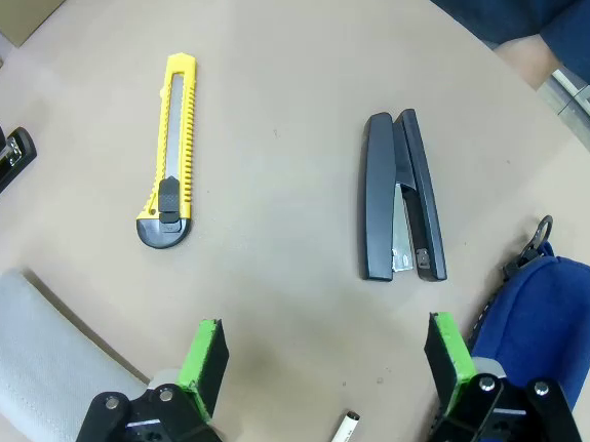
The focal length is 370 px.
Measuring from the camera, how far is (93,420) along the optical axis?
7.8 centimetres

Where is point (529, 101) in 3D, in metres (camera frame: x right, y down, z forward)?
(0.223, -0.116, 0.290)

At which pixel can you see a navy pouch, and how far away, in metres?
(542,315), 0.220 metres

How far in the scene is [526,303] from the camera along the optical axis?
22.9 cm

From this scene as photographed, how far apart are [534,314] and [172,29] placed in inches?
14.10

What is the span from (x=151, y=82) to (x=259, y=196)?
125 millimetres

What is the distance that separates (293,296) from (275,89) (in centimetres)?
15.2

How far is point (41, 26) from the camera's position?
255 millimetres

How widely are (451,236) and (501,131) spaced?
0.358 feet

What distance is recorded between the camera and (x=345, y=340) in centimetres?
24.5

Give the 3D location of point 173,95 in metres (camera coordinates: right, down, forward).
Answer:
(-0.091, -0.094, 0.256)

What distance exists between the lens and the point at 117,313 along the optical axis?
23.3 cm

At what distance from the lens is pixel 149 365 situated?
231 millimetres

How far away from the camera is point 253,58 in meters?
0.267

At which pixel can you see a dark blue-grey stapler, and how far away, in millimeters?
(400,200), 238 millimeters

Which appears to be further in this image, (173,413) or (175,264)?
(175,264)

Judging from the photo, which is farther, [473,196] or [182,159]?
[473,196]

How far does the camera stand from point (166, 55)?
0.858 feet
